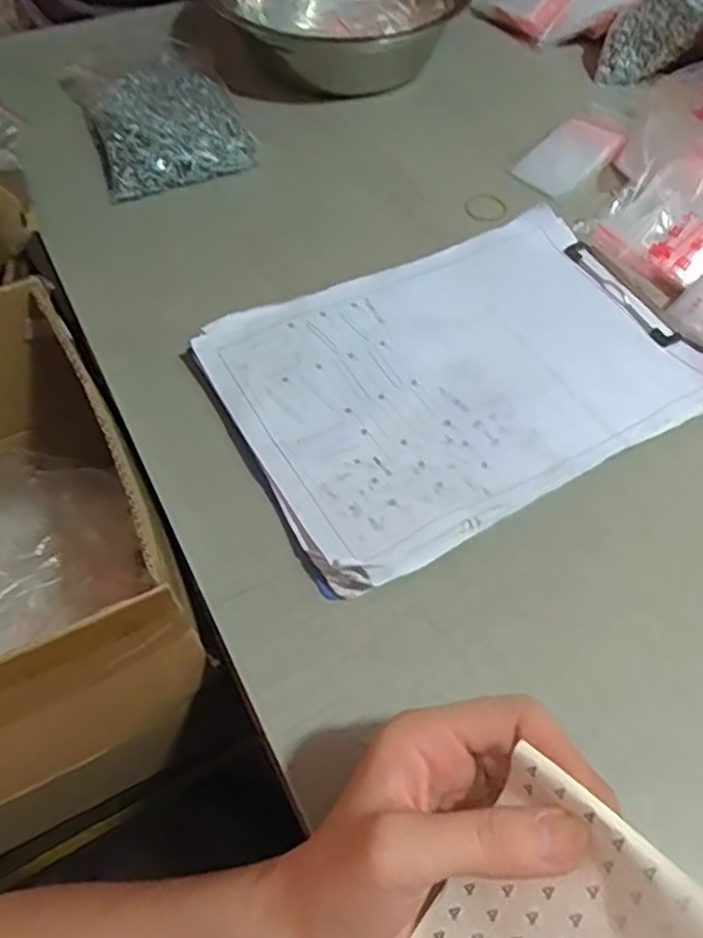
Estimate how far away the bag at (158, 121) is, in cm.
61.3
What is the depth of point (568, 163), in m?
0.611
